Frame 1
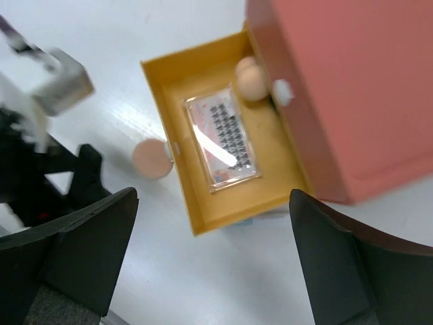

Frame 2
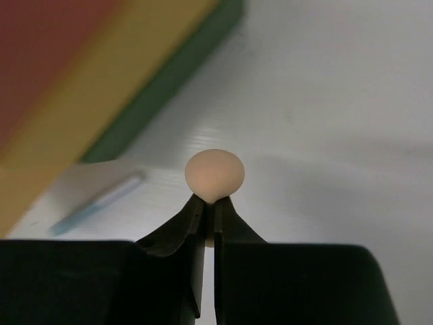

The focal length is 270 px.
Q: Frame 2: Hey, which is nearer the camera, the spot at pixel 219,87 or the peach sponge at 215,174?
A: the peach sponge at 215,174
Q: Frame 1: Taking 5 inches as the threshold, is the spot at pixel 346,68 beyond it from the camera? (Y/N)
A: Y
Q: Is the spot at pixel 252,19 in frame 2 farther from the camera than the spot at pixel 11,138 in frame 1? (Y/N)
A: Y
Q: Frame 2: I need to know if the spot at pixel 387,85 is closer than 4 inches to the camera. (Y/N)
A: N
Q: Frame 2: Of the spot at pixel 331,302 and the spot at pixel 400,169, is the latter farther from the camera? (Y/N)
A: Y
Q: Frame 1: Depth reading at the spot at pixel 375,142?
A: about 6.9 inches
